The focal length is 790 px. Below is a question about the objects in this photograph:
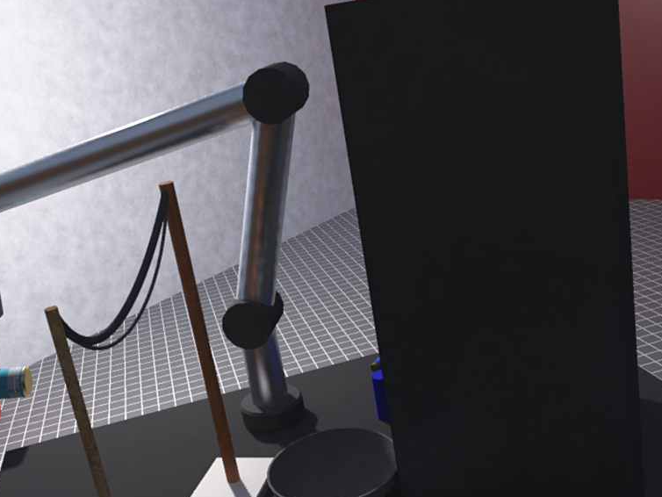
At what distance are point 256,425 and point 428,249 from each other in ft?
1.749

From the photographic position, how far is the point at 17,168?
4.089 feet

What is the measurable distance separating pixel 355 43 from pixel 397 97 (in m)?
0.071

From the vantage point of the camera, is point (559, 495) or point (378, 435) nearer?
point (559, 495)

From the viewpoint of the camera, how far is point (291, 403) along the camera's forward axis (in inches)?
50.22

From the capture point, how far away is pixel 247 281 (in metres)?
1.213

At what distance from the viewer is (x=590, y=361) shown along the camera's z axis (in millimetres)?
884

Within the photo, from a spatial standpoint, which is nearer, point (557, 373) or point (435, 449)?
point (557, 373)

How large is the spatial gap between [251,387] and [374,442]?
0.857ft

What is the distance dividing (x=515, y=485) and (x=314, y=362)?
2.019 metres

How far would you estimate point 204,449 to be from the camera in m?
1.253

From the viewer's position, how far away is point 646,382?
122.5 centimetres

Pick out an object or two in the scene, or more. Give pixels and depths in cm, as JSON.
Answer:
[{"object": "bowl", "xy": [334, 471], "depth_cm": 111.4}]

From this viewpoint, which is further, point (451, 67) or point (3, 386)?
point (3, 386)

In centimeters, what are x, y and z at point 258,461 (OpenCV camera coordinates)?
(-10.6, 31.3, 116.3)

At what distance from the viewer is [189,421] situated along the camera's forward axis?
4.420 feet

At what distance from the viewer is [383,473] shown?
3.521ft

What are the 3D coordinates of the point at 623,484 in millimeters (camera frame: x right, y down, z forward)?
(343, 276, 925)
